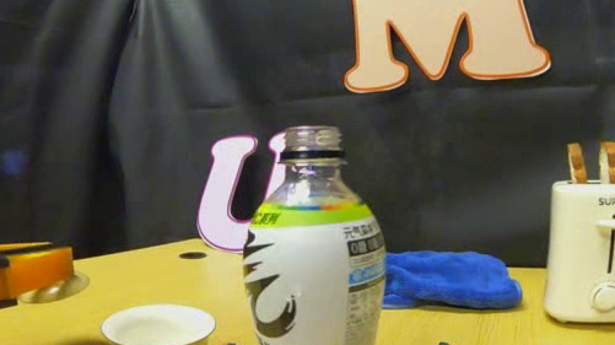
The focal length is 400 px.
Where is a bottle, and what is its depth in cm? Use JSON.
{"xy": [314, 237], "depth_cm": 15.3}
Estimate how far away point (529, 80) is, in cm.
62.5
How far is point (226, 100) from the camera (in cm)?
99.7
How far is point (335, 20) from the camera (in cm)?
81.3
